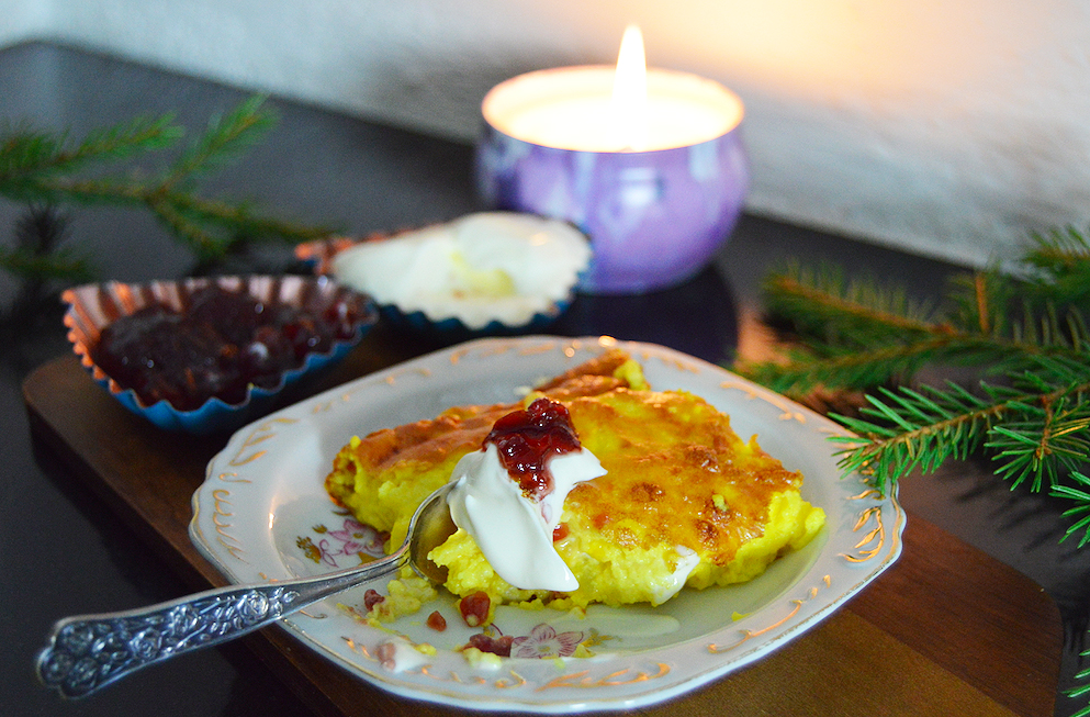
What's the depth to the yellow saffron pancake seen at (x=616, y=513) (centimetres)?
Seen from the camera, the yellow saffron pancake seen at (x=616, y=513) lies at a depth of 35.7 cm.
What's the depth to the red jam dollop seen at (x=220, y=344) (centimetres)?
Seen from the camera, the red jam dollop seen at (x=220, y=344) lies at a depth of 43.5 cm.
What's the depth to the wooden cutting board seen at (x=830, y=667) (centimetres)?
Seen from the camera, the wooden cutting board seen at (x=830, y=667) lies at a depth of 34.4 cm.
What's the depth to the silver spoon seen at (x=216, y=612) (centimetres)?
Seen from the camera, the silver spoon seen at (x=216, y=612) lies at a depth of 31.8 cm.
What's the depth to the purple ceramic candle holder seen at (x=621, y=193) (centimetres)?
Seen from the camera, the purple ceramic candle holder seen at (x=621, y=193) lies at a depth of 49.7 cm.
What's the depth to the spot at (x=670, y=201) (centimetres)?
Seen from the camera, the spot at (x=670, y=201) lies at a depth of 49.8 cm.
